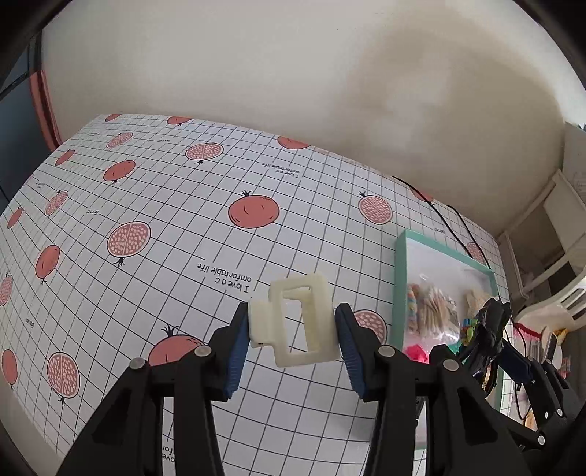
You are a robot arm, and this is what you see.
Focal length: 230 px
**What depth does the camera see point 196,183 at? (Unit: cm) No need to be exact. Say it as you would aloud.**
Thirty-two centimetres.

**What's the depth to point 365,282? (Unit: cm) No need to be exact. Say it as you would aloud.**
Twenty-seven centimetres.

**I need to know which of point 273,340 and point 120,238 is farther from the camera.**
Point 120,238.

